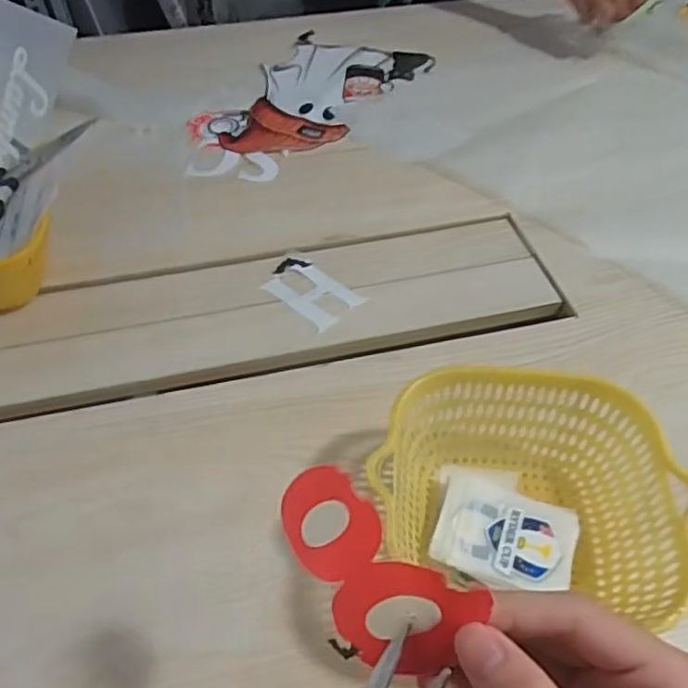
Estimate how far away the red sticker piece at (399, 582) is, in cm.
26.3
